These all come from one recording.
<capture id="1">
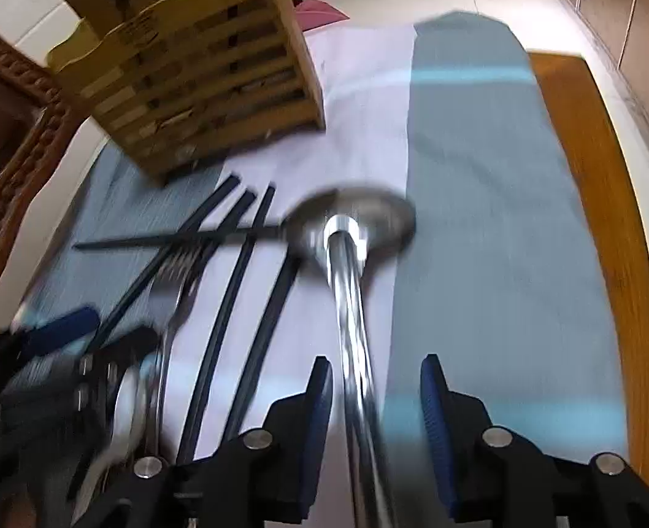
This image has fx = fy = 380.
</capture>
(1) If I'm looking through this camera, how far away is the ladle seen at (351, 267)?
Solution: 6.1 inches
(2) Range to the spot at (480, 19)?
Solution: 9.4 inches
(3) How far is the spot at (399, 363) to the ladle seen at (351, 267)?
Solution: 1.7 inches
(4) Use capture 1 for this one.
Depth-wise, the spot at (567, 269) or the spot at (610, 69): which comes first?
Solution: the spot at (567, 269)
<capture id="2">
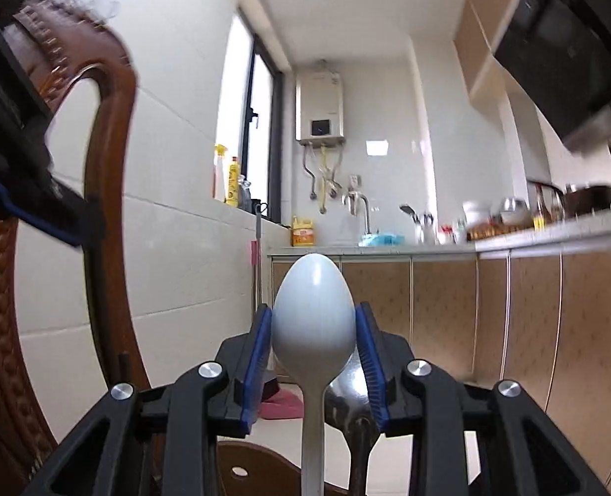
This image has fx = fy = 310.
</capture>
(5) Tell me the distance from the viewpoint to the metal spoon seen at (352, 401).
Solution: 6.0 inches
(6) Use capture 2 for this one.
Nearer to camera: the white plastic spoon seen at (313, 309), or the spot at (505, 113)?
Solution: the white plastic spoon seen at (313, 309)
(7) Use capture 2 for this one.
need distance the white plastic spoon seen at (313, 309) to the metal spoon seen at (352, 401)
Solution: 3.1 inches
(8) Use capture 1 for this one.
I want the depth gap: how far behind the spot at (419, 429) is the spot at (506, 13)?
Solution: 34.5 inches
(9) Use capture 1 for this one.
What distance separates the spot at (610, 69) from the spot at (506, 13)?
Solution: 18.1 inches
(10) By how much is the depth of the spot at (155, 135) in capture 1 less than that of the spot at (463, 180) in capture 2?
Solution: 56.7 inches
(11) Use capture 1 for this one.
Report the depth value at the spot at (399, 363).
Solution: 5.6 inches
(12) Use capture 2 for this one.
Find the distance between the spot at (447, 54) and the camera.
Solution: 66.5 inches
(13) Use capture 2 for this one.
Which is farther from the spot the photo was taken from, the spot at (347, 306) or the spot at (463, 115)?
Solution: the spot at (463, 115)
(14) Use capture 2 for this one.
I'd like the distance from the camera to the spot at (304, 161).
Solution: 86.9 inches
